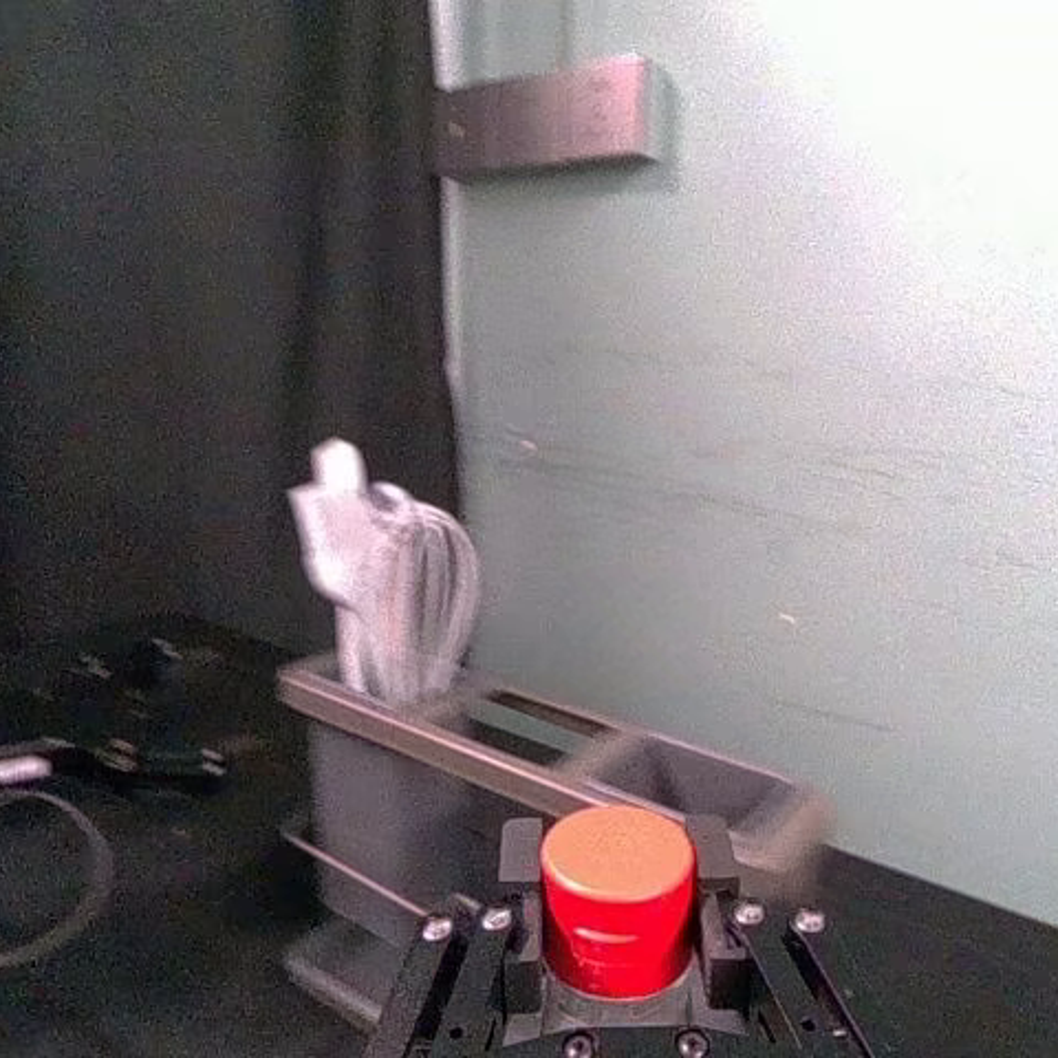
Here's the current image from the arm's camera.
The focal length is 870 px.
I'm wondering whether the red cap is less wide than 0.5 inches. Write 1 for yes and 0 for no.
0
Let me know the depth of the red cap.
5.5 inches
